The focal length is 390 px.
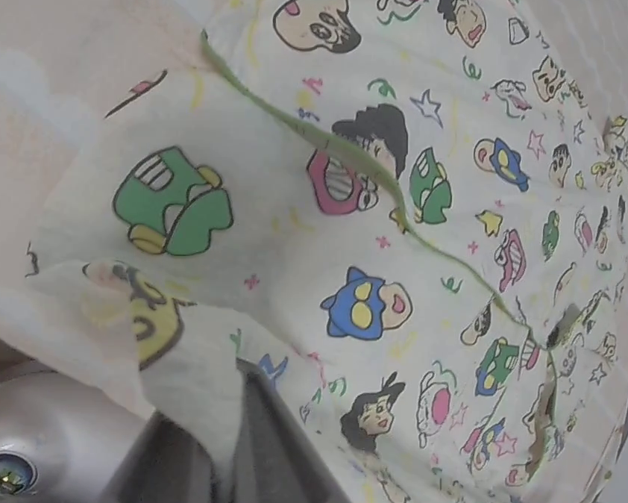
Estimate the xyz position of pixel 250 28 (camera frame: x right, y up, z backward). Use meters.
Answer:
(-0.025, 0.098, -0.151)

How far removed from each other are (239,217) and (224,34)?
8.1 centimetres

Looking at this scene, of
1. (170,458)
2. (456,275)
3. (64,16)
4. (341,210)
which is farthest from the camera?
(456,275)

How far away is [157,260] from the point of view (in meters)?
0.152

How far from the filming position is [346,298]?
207mm

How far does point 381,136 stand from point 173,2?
12.2 cm

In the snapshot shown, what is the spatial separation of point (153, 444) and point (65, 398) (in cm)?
34.0

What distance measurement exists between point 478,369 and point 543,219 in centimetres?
13.1

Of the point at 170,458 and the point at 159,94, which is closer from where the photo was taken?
the point at 170,458

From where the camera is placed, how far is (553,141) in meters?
0.318

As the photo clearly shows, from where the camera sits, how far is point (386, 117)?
19.8 centimetres

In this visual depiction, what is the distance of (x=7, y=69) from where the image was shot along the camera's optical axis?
0.105 m

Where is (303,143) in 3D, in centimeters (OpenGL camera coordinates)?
(-0.4, 5.0, -17.6)

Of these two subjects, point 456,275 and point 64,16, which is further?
point 456,275

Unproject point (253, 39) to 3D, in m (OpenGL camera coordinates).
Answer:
(-0.024, 0.093, -0.152)

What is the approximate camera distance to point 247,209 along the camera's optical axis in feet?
0.550

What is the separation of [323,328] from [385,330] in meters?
0.046

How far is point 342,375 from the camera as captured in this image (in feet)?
0.718

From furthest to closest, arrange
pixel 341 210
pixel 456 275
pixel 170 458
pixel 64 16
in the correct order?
pixel 456 275, pixel 341 210, pixel 64 16, pixel 170 458

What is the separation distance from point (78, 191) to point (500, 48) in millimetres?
300

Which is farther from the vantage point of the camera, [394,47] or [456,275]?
[456,275]

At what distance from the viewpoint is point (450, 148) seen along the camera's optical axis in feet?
0.767

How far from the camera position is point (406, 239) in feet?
0.739
